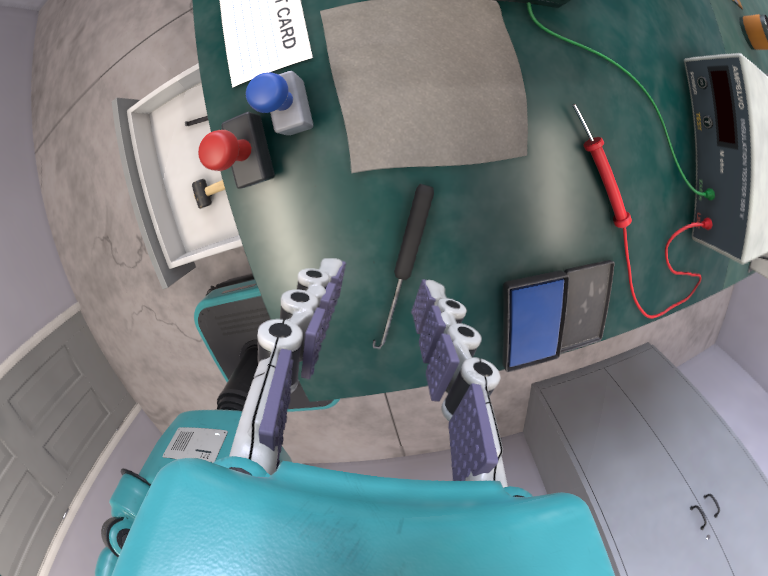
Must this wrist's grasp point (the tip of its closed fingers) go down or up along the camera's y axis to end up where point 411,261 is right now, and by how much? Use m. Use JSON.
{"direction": "up", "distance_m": 0.031}

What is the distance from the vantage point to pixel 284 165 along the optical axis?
228 mm

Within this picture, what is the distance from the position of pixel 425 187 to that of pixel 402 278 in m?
0.082

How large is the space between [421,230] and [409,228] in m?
0.010

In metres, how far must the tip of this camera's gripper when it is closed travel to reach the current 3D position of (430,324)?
0.031

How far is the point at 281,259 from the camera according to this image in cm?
26.5

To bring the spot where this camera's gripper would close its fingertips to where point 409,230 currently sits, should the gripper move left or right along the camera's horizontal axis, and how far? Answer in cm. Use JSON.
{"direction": "right", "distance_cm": 2.4}

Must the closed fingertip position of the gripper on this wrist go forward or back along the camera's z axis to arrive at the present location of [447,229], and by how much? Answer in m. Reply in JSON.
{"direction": "forward", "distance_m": 0.104}

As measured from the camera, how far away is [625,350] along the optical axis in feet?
4.249

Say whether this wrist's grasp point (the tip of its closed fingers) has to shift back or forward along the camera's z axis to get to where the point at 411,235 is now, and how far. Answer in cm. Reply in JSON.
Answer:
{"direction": "forward", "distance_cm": 9.3}

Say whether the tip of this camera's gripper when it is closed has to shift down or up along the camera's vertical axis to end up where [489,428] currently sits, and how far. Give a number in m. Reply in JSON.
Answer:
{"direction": "down", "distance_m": 0.032}

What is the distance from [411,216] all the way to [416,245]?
0.025 m

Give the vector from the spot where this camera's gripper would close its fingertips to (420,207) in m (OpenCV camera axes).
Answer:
(0.032, -0.074, 0.083)

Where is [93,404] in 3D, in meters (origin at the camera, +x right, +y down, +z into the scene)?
(-1.863, 0.747, 1.104)

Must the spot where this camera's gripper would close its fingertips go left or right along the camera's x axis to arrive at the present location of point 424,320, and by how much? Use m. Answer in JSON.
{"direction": "right", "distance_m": 0.023}

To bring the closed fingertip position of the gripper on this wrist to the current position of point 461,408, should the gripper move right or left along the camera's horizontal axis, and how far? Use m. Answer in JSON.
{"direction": "right", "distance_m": 0.029}

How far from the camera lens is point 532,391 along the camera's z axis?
1343mm

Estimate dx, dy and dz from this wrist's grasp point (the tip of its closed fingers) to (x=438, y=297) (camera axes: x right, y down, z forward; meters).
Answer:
(0.029, -0.003, -0.005)

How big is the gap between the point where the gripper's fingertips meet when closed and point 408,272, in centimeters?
11.2

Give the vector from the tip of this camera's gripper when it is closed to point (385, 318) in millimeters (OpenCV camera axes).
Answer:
(4, 22, 142)
